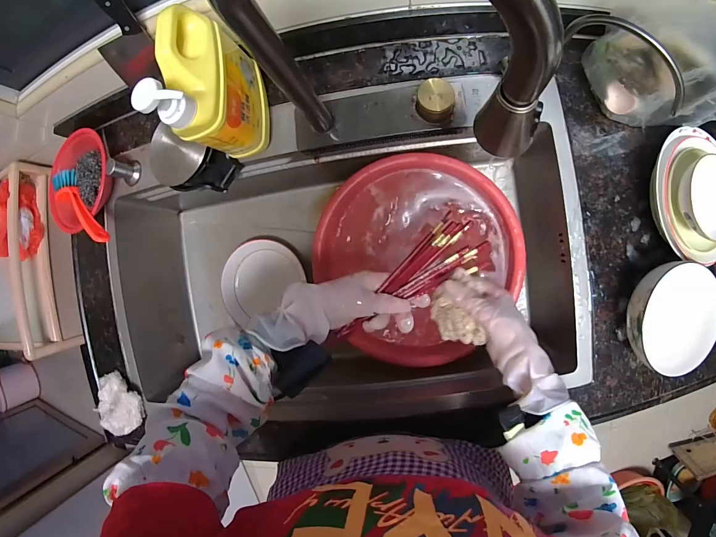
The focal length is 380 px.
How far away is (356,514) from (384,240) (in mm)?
436

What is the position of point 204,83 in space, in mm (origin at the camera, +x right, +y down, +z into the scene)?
(-157, -177, 318)

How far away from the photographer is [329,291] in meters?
0.454

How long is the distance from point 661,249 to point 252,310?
2.334 feet

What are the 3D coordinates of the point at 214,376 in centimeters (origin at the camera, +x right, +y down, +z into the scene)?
(-14.9, 11.0, 35.7)

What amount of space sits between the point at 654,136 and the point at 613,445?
1.282 m

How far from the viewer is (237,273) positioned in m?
0.716

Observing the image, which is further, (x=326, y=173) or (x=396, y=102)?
(x=326, y=173)

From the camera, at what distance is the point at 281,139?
1.617 ft

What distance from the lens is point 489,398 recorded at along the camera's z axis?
1.553ft

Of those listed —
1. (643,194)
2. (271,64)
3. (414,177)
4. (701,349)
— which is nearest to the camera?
(271,64)

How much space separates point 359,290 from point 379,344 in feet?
0.394

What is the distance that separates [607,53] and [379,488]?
1.683 ft

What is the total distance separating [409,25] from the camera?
42.9 cm

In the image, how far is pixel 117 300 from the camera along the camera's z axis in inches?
22.16

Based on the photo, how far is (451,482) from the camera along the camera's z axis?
0.290m

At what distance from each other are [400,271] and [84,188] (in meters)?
0.529

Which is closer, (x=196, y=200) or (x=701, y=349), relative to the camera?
(x=701, y=349)

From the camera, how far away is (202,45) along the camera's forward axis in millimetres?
318

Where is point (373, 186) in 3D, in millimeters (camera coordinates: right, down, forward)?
(24, -131, 594)

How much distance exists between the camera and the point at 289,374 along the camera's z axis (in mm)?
416

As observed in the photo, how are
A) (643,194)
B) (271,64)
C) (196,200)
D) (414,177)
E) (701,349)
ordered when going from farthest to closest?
(196,200), (414,177), (643,194), (701,349), (271,64)

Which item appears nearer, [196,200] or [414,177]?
[414,177]
